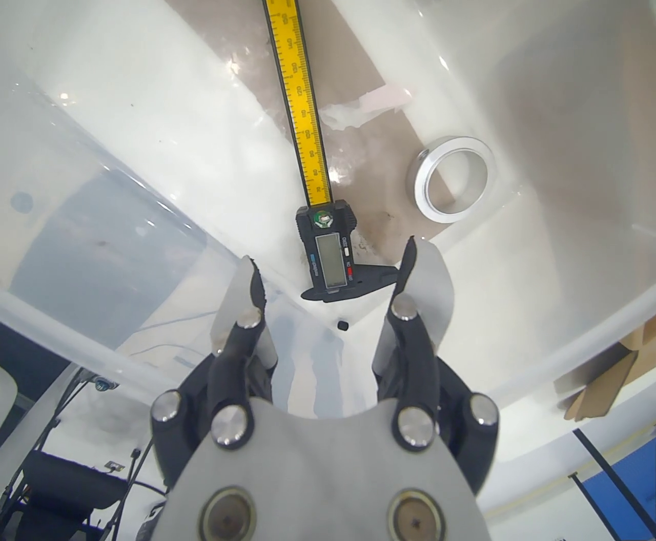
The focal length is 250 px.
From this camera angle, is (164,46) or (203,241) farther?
(203,241)

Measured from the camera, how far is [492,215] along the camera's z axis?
168 mm

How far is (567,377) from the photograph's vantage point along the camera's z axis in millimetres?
279

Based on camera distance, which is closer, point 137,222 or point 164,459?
point 164,459

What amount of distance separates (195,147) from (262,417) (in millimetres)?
141

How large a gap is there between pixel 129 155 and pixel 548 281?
1.050ft

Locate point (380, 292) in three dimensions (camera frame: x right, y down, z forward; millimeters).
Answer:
(42, 25, 193)

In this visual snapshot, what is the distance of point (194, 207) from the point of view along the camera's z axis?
0.502ft

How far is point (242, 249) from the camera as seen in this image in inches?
6.68

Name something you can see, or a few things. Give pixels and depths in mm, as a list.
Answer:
- bin [154,102]: 124 mm

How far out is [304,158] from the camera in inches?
5.32

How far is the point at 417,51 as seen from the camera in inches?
4.71

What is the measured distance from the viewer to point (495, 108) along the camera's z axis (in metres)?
0.127

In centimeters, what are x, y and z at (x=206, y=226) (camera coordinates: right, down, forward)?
(-8.0, -2.2, 16.0)

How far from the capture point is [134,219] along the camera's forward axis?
13.9cm

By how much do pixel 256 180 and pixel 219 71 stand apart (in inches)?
2.22

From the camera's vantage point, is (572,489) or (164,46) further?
(572,489)

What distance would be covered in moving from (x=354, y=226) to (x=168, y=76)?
12.7 centimetres
